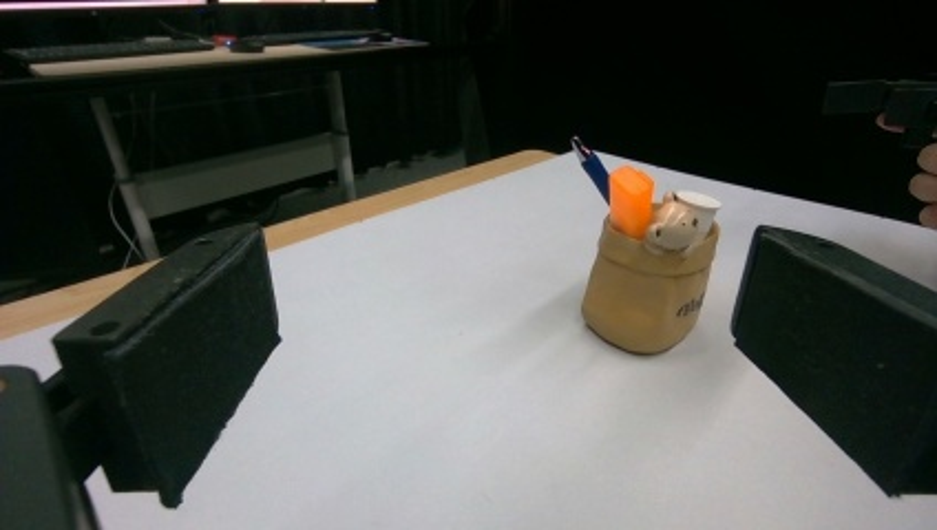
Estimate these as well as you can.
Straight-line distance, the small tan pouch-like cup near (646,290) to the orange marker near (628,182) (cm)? around 6.9 cm
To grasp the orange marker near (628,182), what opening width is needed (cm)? around 2.2 cm
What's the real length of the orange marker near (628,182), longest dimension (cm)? around 4.1 cm
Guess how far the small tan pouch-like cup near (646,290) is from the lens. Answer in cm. around 29.5 cm
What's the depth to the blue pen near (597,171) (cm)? around 31.3 cm
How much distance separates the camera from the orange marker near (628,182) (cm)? around 27.3 cm
